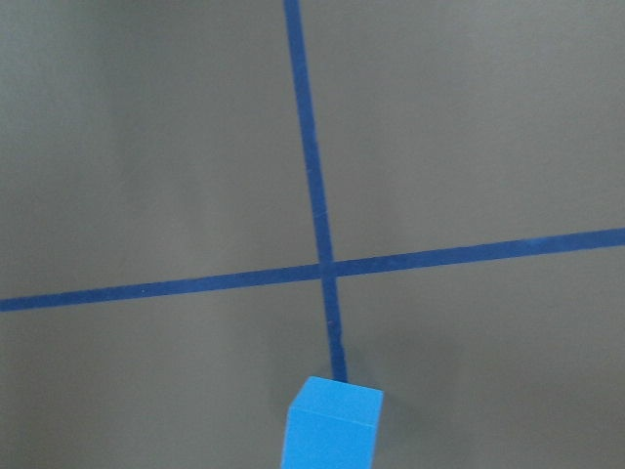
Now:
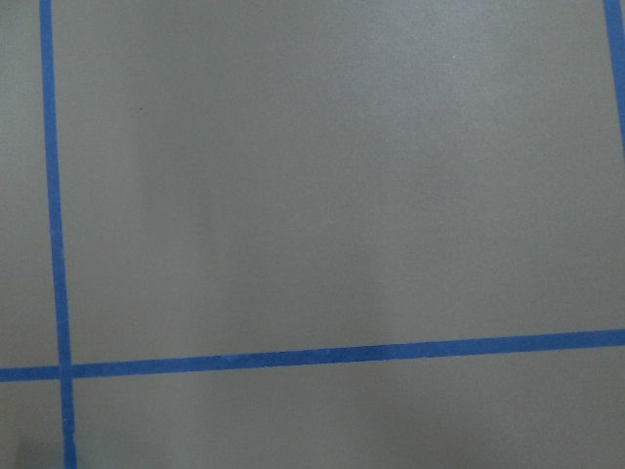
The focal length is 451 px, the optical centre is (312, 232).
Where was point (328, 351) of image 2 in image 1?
out of view
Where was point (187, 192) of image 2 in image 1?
[466, 50]
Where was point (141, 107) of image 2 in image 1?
out of view
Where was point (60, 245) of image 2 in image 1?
[307, 129]
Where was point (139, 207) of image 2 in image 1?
[404, 74]
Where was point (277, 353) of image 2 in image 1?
[594, 233]
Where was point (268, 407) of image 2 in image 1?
[582, 296]
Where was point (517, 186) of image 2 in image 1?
out of view
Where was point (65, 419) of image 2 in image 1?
[329, 322]
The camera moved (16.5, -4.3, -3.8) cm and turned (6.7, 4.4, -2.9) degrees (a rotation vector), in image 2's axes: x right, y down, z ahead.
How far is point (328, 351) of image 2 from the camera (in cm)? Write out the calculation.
Match in image 1: out of view, so can't triangulate
Estimated depth ≈ 30.2 cm
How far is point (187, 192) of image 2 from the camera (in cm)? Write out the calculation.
Match in image 1: (466, 50)
Lens distortion: small
Without the rotation = (466, 50) rotated by (-6.7, -4.4, 2.9) degrees = (430, 119)
Parallax in x = 430 - 187 = 243 px
Pixels from centre = 430 - 312 = 118 px
Depth = (focal length × move right - pixels from centre × move ahead) / parallax = (451 × 16.5 - 118 × (-3.8)) / 243 = (7441.5 - (-448.4)) / 243 = 7889.9 / 243 = 32.5 cm
